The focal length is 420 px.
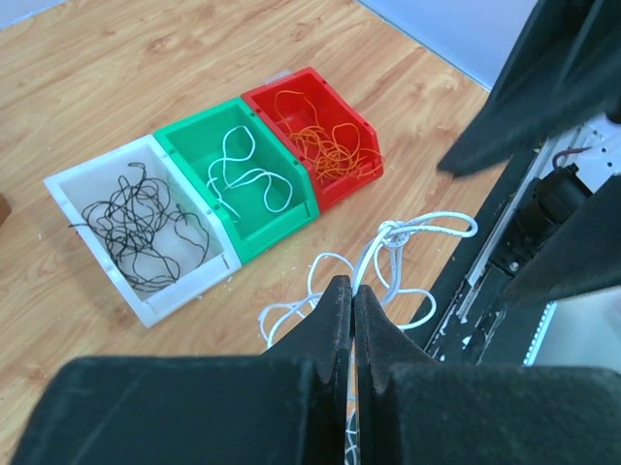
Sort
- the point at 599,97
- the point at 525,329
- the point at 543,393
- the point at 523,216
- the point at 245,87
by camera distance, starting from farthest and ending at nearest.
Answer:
1. the point at 245,87
2. the point at 523,216
3. the point at 525,329
4. the point at 599,97
5. the point at 543,393

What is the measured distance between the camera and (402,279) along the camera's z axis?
55.6 centimetres

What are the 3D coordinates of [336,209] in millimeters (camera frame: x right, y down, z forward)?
(37, -32, 589)

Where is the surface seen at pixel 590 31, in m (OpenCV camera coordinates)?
(0.075, -0.054, 0.105)

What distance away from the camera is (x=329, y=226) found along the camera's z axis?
0.576 metres

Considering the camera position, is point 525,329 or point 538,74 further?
point 525,329

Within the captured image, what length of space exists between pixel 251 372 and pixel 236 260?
466 millimetres

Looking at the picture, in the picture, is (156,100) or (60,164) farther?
(156,100)

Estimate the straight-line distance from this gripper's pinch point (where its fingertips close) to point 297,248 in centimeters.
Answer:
40.7

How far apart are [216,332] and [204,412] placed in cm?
48.0

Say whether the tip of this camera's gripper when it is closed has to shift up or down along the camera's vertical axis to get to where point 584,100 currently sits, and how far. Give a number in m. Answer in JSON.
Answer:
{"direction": "up", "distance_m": 0.053}

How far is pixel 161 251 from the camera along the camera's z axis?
51.5 centimetres

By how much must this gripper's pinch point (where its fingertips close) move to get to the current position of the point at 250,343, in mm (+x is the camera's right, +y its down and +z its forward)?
(-83, 108, 343)

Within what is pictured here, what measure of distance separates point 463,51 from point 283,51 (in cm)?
37.7

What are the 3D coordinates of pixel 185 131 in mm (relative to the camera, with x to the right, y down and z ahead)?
(-148, -122, 523)

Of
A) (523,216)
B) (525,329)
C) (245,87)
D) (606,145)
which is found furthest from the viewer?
(245,87)

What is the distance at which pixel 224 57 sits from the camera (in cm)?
68.7

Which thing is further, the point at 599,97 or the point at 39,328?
the point at 39,328

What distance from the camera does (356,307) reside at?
115 millimetres

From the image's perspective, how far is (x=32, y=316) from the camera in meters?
0.473

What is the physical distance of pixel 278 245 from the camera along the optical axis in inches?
21.73

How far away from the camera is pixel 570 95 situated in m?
0.101

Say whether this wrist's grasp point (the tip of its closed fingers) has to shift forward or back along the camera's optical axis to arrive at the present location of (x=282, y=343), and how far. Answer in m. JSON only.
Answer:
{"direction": "back", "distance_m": 0.058}

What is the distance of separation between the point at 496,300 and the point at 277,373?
1.944ft

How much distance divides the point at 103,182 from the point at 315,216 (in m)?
0.246

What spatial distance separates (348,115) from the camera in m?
0.573

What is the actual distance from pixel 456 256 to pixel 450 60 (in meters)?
0.488
